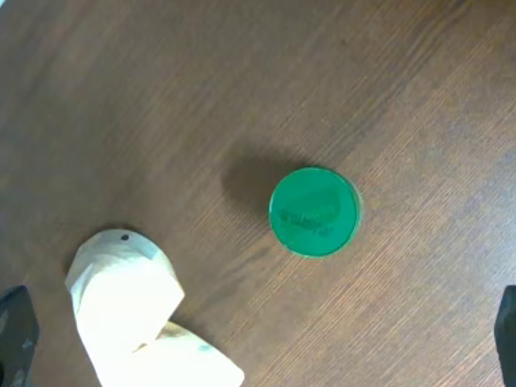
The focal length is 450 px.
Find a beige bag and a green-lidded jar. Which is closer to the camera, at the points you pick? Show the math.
Beige bag: pixel (131, 313), depth ≈ 38.7 cm
Green-lidded jar: pixel (314, 210), depth ≈ 32.8 cm
Depths: 32.8 < 38.7
Closer to the camera: green-lidded jar
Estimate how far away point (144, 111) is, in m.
0.46
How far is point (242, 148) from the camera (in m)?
0.43
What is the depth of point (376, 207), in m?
0.40
